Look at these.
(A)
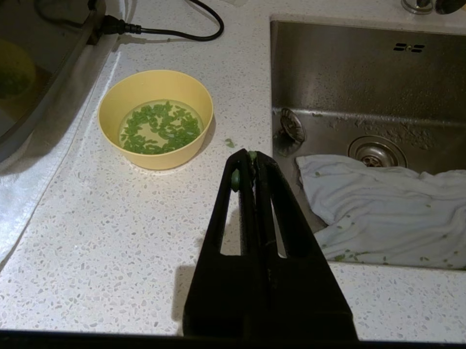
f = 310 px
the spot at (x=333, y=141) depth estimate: 56.8cm.
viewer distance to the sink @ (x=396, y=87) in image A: 53.9cm.
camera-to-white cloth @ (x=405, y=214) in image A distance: 47.6cm.
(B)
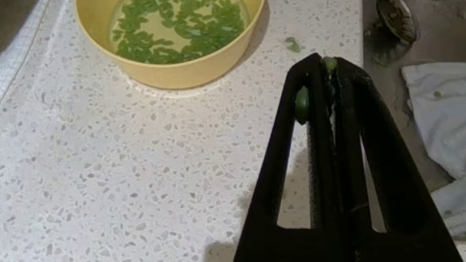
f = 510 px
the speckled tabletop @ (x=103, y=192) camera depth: 32.4cm.
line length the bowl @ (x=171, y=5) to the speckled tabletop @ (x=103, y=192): 13.3cm.
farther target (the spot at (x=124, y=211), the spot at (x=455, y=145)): The spot at (x=455, y=145).
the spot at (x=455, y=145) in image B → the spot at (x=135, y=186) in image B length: 31.1cm.
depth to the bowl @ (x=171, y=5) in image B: 35.5cm.
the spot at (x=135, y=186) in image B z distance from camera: 32.3cm.
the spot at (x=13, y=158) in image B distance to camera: 34.4cm.
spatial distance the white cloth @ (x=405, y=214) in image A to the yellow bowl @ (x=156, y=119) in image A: 38.9cm.
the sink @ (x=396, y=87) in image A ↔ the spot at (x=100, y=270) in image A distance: 53.1cm.
